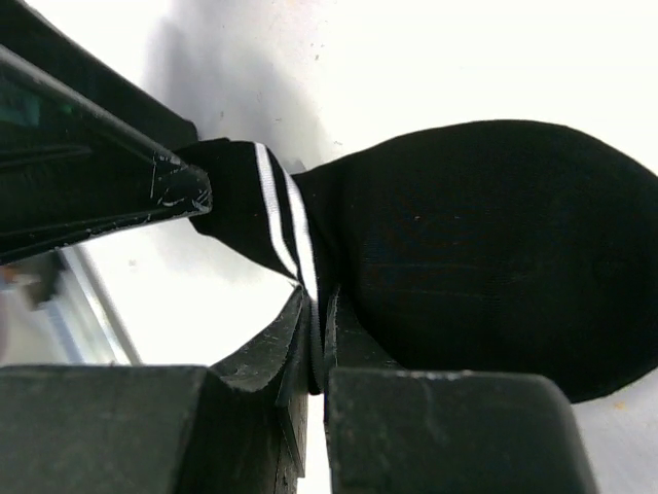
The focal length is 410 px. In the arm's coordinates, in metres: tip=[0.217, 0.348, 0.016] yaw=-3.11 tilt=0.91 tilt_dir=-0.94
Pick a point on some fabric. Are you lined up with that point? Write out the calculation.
Fabric: pixel (487, 246)
Going straight down, the gripper lands at: (332, 291)
Gap right in the image ≈ 0.058 m
Gap up in the image ≈ 0.023 m
Image right, in the arm's axes = (cos(yaw), sin(yaw)) = (cos(-3.11), sin(-3.11)) = (-1.000, -0.032)
Image up, in the arm's axes = (-sin(yaw), cos(yaw)) = (0.032, -1.000)
Move = gap right × image right + gap up × image up = 0.058 × (-1.000, -0.032) + 0.023 × (0.032, -1.000) = (-0.057, -0.025) m
Goal = tip + move = (0.217, 0.348) + (-0.057, -0.025) = (0.160, 0.323) m
Distance to move = √((-0.057)² + (-0.025)²) = 0.062 m
Lined up (within 0.02 m)? 0.062 ≥ 0.02, so no
